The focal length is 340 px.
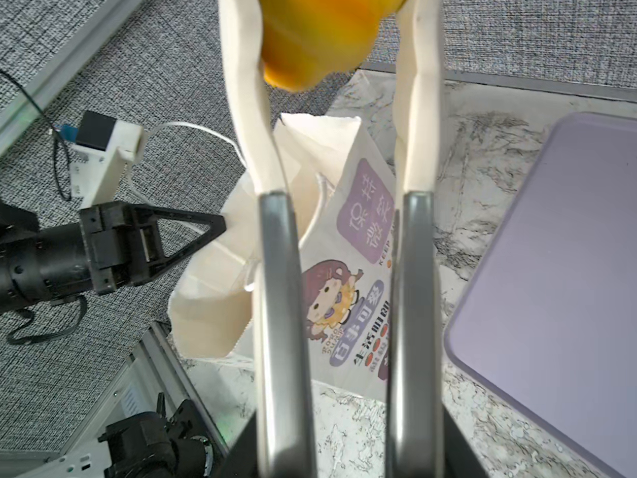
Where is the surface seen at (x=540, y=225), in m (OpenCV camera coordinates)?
(0.297, -0.017, 0.425)

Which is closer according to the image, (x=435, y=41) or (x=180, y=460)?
(x=435, y=41)

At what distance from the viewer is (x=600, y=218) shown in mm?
389

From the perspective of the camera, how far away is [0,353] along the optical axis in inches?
25.46

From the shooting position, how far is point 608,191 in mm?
395

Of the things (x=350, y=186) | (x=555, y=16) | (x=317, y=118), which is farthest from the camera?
(x=555, y=16)

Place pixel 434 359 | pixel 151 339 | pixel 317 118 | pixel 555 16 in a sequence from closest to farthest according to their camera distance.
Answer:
pixel 434 359 < pixel 317 118 < pixel 555 16 < pixel 151 339

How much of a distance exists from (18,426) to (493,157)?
3.125 ft

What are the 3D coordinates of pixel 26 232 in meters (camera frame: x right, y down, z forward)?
(-0.226, -0.007, 0.292)

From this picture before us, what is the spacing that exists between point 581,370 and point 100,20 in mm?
775

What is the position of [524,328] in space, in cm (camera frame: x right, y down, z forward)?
(24.7, 9.9, 39.2)

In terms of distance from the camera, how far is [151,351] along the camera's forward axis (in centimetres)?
75.4

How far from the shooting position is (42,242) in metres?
0.30

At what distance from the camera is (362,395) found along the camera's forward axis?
412 millimetres

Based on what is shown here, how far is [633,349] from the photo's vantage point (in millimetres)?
330

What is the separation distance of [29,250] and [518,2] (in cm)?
66.2

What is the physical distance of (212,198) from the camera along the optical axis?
77.2 centimetres

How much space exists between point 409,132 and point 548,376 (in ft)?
1.35

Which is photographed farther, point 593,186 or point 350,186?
point 593,186

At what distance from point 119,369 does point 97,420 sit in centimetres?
9.1

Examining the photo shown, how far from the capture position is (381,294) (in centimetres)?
37.1

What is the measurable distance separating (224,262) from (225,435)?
0.34 meters

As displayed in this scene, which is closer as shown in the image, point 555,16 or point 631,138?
point 631,138
